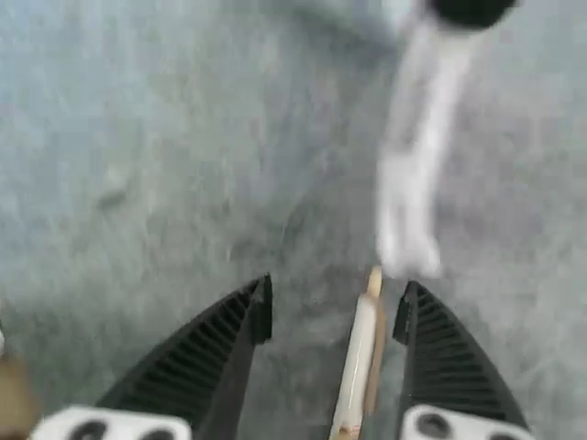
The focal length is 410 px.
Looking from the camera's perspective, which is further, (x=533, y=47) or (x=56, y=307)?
(x=533, y=47)

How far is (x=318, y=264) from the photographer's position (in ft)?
0.626

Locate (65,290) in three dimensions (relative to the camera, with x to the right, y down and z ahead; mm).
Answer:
(-102, 30, 178)

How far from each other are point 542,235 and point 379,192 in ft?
0.273

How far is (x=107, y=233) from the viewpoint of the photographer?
187 millimetres

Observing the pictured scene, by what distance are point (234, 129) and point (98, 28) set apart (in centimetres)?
9.4

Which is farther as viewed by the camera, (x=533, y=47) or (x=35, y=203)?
(x=533, y=47)

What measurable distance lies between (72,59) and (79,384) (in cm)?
15.9

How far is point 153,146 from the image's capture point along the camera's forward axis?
202mm

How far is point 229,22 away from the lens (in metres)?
0.229

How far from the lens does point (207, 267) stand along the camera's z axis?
186 millimetres

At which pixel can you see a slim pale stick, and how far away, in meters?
(358,368), 0.172 meters

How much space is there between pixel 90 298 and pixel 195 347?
101 mm

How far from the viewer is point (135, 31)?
0.221 m

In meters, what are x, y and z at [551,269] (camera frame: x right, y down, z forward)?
(0.120, 0.023, 0.200)

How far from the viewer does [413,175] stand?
0.685 ft

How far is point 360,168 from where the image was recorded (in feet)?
0.680
